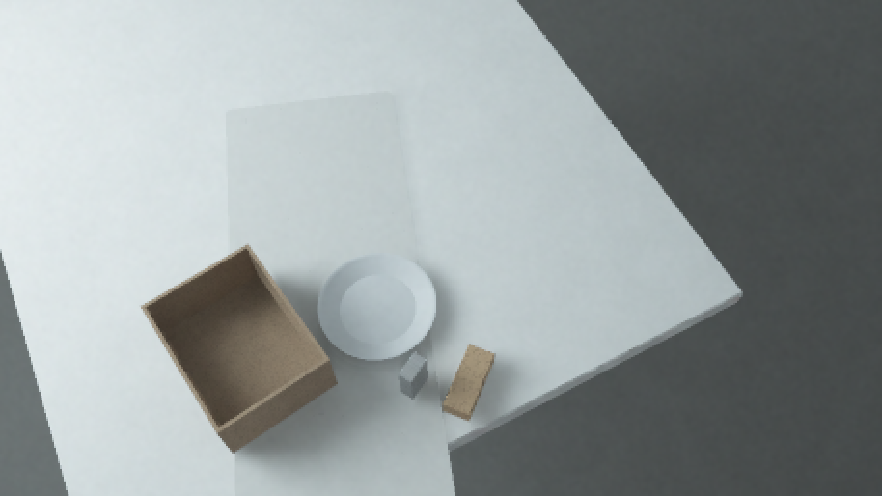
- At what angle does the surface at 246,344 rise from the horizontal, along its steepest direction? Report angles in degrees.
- About 0 deg.
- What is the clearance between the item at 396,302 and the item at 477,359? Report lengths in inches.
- About 1.8 in.
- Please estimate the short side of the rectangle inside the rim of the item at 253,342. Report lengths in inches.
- About 4.6 in.
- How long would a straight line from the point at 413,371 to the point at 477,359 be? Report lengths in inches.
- About 3.0 in.
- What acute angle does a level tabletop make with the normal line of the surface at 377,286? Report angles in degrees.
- About 90 deg.
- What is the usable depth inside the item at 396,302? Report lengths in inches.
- About 0.4 in.
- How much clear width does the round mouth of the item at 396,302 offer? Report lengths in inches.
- About 5.0 in.
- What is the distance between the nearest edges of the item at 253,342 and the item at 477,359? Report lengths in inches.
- About 4.5 in.
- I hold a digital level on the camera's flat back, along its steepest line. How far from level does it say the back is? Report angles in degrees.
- About 29 deg.
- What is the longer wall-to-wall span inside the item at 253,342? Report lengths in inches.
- About 6.1 in.
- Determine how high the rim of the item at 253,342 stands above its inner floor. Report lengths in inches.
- About 2.5 in.
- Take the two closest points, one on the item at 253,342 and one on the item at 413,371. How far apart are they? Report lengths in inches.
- About 2.7 in.
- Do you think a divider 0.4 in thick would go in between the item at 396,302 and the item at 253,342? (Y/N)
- Y.
